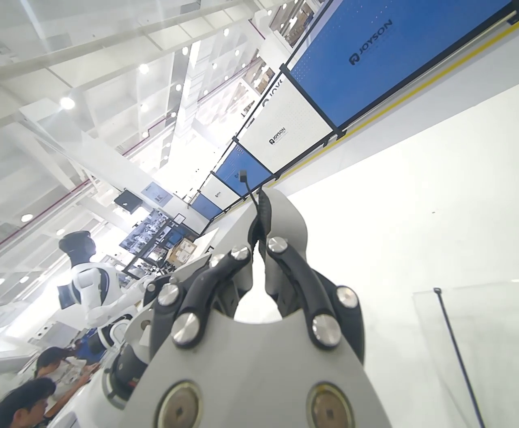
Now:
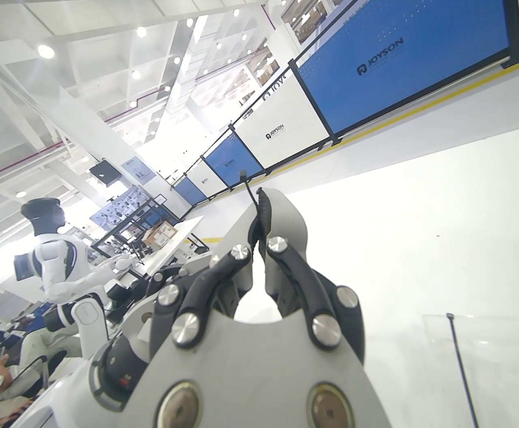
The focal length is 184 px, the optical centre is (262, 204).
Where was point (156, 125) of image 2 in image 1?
[168, 150]
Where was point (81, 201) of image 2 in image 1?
[111, 230]
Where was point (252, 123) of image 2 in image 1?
[255, 131]
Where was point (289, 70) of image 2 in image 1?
[282, 74]
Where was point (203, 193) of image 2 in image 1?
[218, 207]
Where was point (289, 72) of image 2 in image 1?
[282, 76]
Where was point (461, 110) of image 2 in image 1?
[468, 78]
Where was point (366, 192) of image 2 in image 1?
[362, 179]
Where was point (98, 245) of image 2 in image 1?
[128, 269]
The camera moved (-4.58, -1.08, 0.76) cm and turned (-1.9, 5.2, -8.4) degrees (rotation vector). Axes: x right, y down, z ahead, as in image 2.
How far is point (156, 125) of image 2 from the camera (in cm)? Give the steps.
Match in image 1: (168, 150)
Lens distortion: small
Without the rotation = (168, 150) rotated by (1.9, -5.2, 8.4) degrees = (155, 125)
Disparity in x = 155 - 156 = -1 px, too small to triangulate
Depth: about 628.4 cm
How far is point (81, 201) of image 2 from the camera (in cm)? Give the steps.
Match in image 1: (111, 230)
Lens distortion: small
Without the rotation = (111, 230) rotated by (1.9, -5.2, 8.4) degrees = (79, 200)
Disparity in x = 79 - 81 = -2 px, too small to triangulate
Depth: about 498.3 cm
